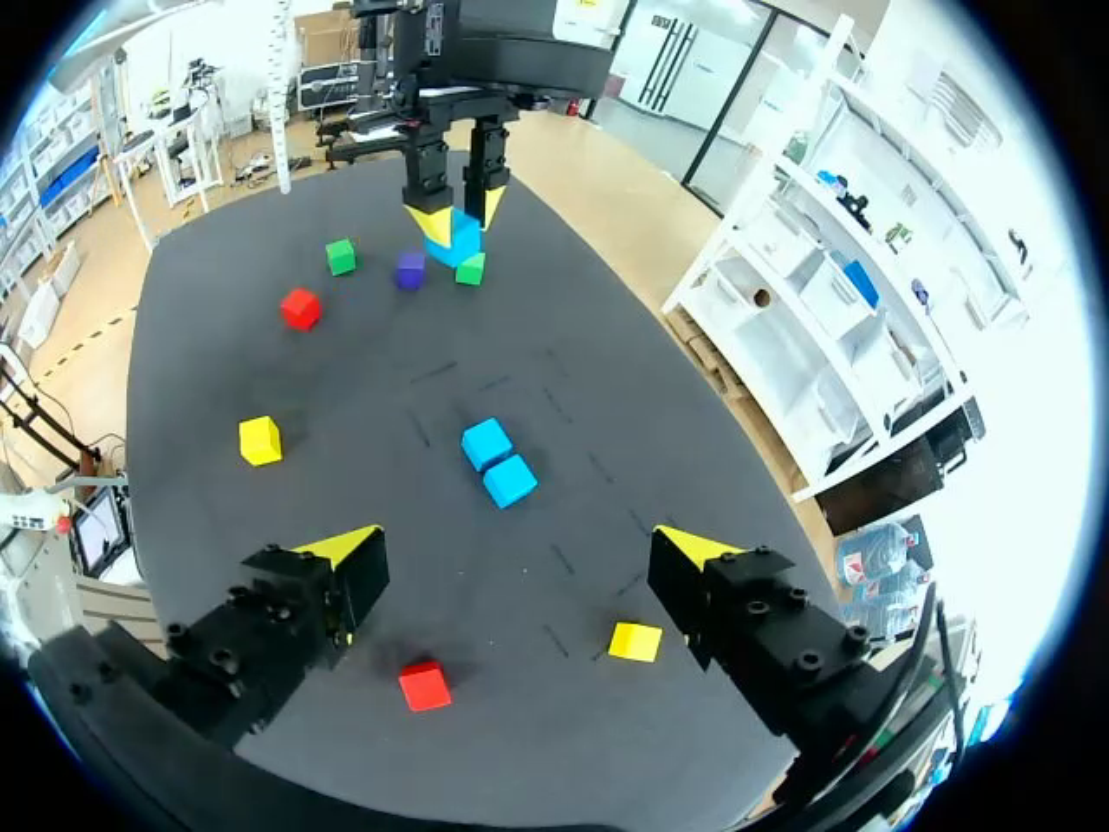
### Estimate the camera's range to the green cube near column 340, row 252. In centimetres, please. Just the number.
36.4

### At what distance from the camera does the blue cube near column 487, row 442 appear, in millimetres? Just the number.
299

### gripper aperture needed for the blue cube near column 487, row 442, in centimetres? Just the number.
3.6

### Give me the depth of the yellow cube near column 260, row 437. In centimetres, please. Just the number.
24.3

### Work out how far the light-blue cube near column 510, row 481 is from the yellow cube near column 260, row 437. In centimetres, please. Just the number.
21.4

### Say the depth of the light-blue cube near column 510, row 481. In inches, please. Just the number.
11.3

